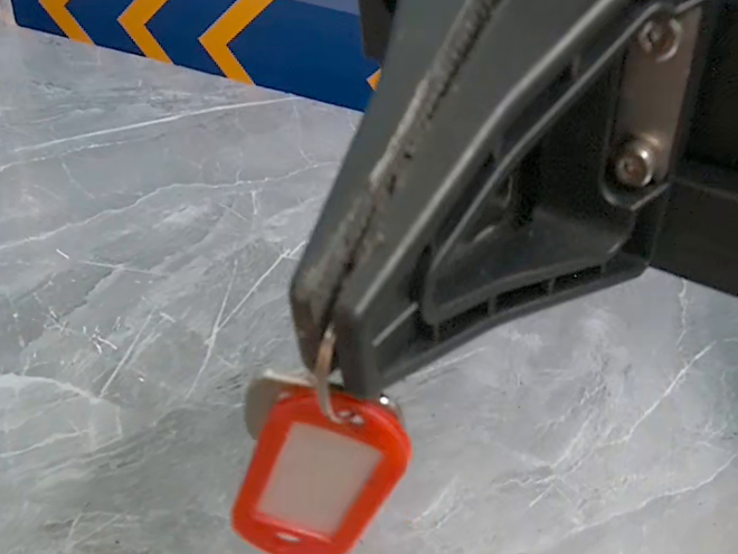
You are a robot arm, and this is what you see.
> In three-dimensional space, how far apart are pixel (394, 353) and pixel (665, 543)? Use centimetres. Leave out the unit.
27.3
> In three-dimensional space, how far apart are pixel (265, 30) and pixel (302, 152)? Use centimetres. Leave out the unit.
18.9
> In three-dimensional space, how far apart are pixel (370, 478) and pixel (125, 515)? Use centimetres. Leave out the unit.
23.9
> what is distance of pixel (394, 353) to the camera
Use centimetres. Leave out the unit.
9.9
